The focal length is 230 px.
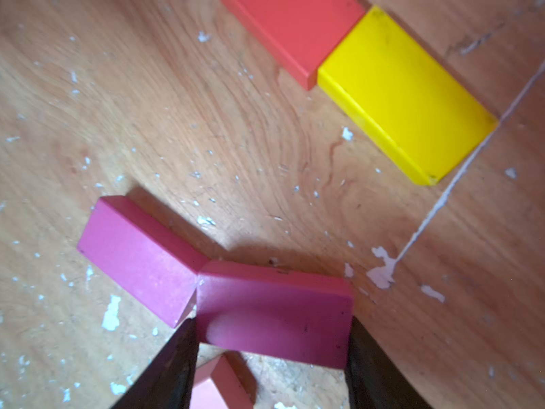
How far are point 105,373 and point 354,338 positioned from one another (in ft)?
0.47

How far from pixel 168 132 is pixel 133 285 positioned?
7.1cm

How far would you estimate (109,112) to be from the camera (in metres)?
0.12

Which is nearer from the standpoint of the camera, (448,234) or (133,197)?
(448,234)

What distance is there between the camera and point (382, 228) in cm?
10.0

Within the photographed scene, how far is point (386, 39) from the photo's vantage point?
8.3 cm

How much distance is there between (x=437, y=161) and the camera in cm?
8.2

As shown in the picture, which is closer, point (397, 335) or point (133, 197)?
point (397, 335)

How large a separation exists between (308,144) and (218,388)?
110mm

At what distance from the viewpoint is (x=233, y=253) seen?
0.11m

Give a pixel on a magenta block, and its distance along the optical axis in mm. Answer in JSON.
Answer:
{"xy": [273, 307], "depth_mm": 86}

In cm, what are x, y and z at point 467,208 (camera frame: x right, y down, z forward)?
(7.9, 0.2, 9.4)

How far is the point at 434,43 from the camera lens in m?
0.09

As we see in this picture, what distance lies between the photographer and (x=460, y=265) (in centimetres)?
9.5

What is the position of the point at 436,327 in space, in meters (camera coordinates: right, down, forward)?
(0.069, 0.049, 0.098)

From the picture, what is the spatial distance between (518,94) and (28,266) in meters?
0.26

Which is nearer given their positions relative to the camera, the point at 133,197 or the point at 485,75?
the point at 485,75

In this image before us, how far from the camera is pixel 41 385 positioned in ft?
0.47
